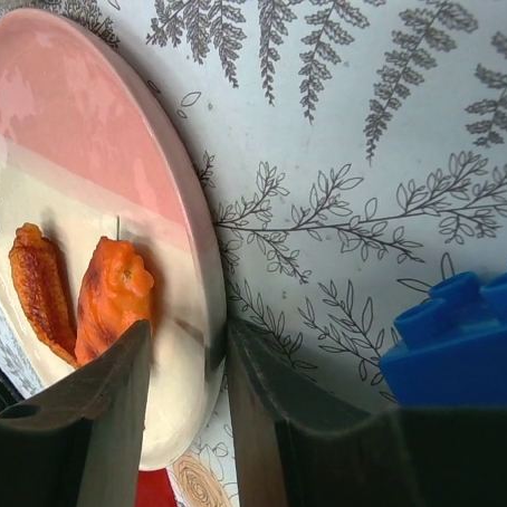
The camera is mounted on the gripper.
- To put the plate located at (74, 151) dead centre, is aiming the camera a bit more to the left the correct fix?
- Yes.
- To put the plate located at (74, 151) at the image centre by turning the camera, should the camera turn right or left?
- Left.
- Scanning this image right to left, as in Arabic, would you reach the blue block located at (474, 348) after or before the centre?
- Before.
